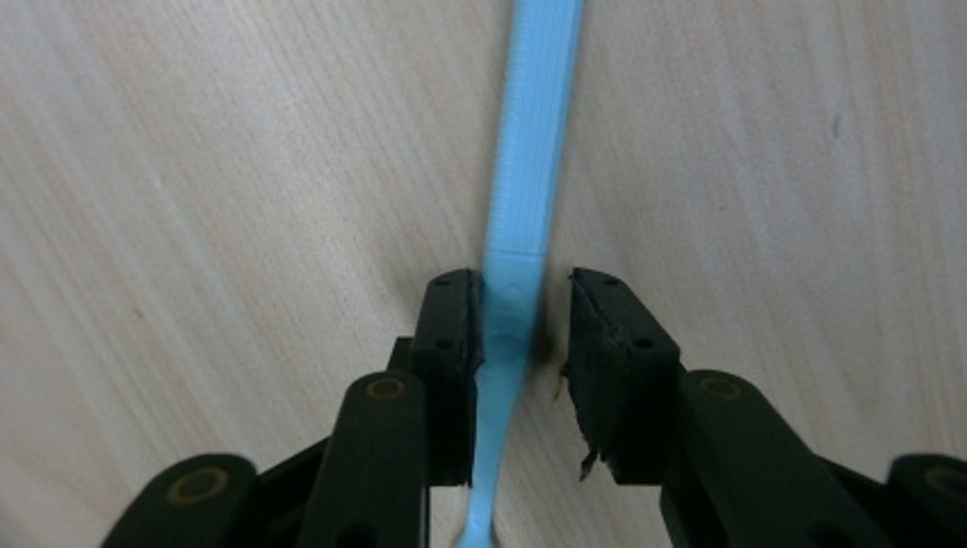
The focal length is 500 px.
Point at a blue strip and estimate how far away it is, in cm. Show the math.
Location: (521, 172)
Edge pixels: (482, 268), (543, 277)
Apparent size = sqrt((543 - 482)^2 + (277 - 268)^2) = 62 px
Physical size ≈ 1.2 cm
Distance from the camera = focal length * physical size / apparent size = 500 * 1.2 / 62 = 9.7 cm
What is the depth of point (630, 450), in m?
0.072
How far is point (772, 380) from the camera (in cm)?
10.9
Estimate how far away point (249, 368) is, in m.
0.109
